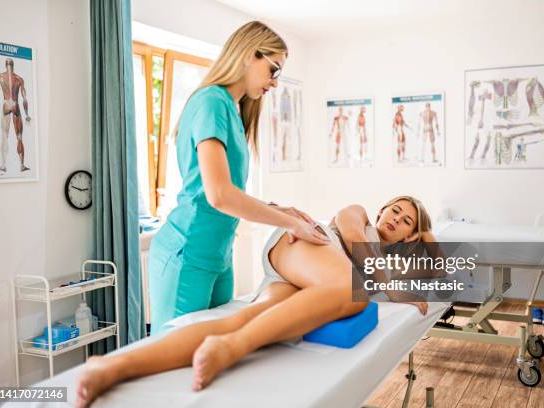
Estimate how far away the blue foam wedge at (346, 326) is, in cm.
143.8
